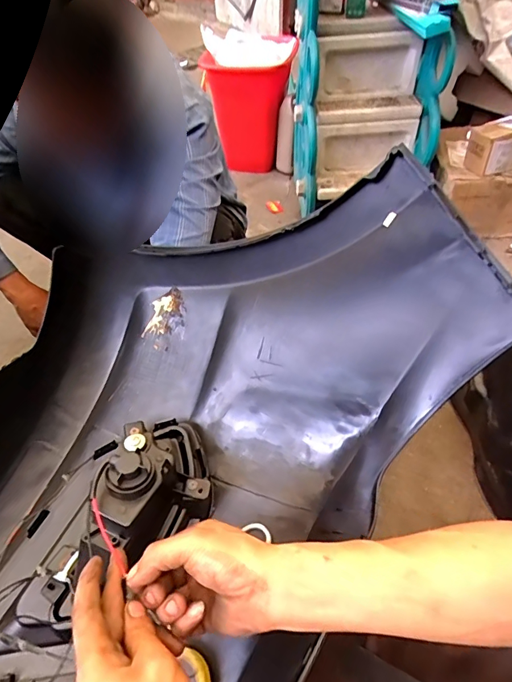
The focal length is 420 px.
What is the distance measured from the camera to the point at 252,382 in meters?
0.543

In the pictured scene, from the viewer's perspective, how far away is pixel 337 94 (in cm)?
141.0

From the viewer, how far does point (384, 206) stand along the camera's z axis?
0.476m

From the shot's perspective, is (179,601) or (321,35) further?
(321,35)

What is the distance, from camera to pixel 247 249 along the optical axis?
0.527 m

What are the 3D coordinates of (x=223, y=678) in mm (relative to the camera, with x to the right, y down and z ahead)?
(-34, 349, 438)

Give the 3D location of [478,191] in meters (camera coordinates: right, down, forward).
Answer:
(0.709, -0.477, 1.352)

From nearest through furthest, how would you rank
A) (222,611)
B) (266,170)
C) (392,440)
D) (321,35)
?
(222,611) < (392,440) < (321,35) < (266,170)

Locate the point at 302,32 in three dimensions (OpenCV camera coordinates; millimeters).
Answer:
(134, -891, 1223)

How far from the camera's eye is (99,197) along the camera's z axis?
32.79 inches

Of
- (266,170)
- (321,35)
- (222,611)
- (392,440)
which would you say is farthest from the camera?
(266,170)

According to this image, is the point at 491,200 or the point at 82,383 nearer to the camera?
the point at 82,383

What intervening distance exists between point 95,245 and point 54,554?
2.113 feet

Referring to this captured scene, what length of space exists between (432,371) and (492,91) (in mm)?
1388

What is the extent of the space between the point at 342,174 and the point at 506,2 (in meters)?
0.614

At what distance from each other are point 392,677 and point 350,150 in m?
1.428

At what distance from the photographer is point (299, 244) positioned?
1.670 ft

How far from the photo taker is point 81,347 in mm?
591

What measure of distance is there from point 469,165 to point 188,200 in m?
1.053

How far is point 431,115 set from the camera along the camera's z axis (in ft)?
4.288

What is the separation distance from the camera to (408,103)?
1346 mm

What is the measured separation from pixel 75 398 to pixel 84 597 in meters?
0.332

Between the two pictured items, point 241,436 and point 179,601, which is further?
point 241,436
